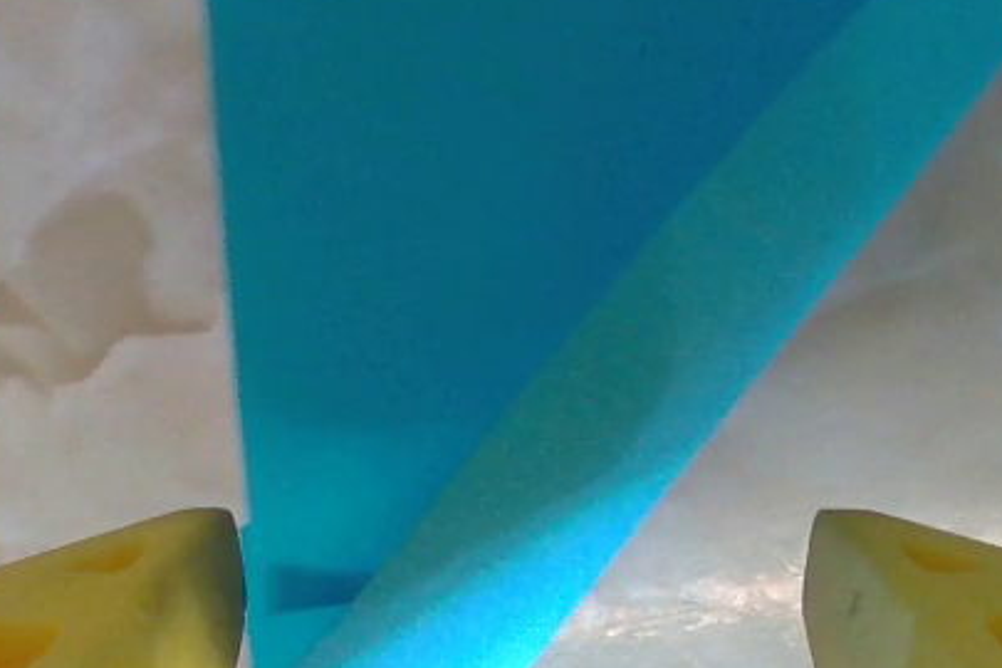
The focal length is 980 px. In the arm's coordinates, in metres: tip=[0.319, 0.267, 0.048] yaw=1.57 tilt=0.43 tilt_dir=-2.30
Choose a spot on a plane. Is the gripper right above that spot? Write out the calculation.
Plane: pixel (471, 82)
Spot straight below the gripper: (559, 506)
Error right in the picture ~ -0.017 m
Error up in the picture ~ 0.044 m
Picture right, in the arm's axes = (cos(yaw), sin(yaw)) = (cos(1.57), sin(1.57)) = (0.001, 1.000)
Picture up, in the arm's axes = (-sin(yaw), cos(yaw)) = (-1.000, 0.001)
Move = error right * picture right + error up * picture up = -0.017 * (0.001, 1.000) + 0.044 * (-1.000, 0.001) = (-0.044, -0.017) m
Target = tip + move = (0.319, 0.267) + (-0.044, -0.017) = (0.275, 0.250) m
Distance to move = sqrt((-0.044)**2 + (-0.017)**2) = 0.047 m
Lined up (within 0.02 m)? 0.047 >= 0.02, so no
